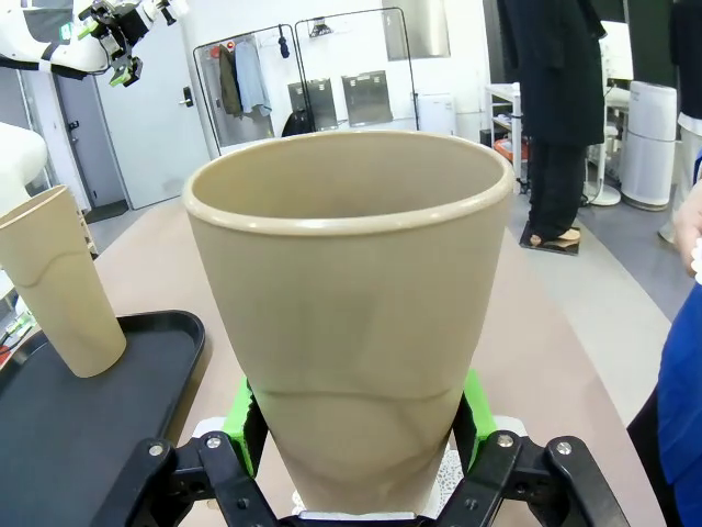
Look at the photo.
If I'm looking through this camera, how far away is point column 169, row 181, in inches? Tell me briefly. In camera coordinates, point column 169, row 181 has a depth of 152.3 in.
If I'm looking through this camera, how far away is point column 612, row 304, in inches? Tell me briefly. In camera coordinates, point column 612, row 304 has a depth of 60.4 in.
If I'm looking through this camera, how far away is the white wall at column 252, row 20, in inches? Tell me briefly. In camera coordinates, the white wall at column 252, row 20 has a depth of 122.3 in.
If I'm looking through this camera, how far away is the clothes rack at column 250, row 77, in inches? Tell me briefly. In camera coordinates, the clothes rack at column 250, row 77 has a depth of 129.8 in.
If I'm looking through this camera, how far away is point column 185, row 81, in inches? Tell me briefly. In camera coordinates, point column 185, row 81 has a depth of 131.6 in.
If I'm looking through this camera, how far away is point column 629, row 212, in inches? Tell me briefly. In camera coordinates, point column 629, row 212 has a depth of 87.0 in.
